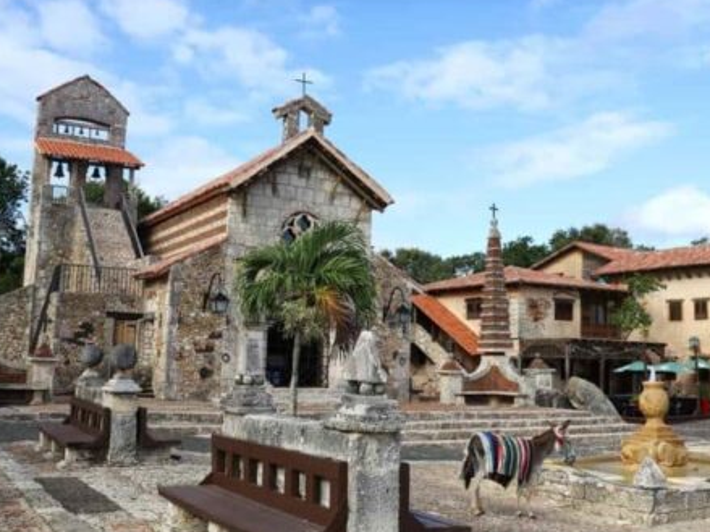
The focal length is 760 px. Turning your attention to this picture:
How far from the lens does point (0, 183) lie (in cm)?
4671

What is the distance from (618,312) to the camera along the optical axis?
34.5 meters

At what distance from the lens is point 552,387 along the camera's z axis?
2513 cm

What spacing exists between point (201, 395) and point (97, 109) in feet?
46.6

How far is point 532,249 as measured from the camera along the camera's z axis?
4955 centimetres

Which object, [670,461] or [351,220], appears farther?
[351,220]

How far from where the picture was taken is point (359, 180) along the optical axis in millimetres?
24715

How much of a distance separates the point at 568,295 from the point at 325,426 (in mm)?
30430

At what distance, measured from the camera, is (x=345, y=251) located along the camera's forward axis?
46.1 ft

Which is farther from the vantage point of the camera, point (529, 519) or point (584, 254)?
point (584, 254)

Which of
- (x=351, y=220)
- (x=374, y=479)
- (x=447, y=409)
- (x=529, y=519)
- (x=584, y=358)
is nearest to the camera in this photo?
(x=374, y=479)

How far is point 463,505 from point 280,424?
3.86m

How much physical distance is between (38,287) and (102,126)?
306 inches

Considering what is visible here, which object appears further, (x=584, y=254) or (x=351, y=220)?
(x=584, y=254)

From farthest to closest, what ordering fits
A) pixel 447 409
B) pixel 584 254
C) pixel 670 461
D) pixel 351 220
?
pixel 584 254 > pixel 351 220 > pixel 447 409 > pixel 670 461

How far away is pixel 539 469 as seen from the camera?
8.71 m

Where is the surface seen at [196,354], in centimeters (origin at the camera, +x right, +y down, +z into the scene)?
(-446, 252, 2157)

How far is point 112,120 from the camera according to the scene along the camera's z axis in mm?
30353

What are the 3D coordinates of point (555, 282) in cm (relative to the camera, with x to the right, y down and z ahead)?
(905, 73, 3366)

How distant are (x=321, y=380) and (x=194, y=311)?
4.73m

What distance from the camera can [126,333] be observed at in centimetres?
2426

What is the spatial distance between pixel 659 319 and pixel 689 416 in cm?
820

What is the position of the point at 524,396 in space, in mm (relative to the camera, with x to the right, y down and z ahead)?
(5466, 4217, 23945)
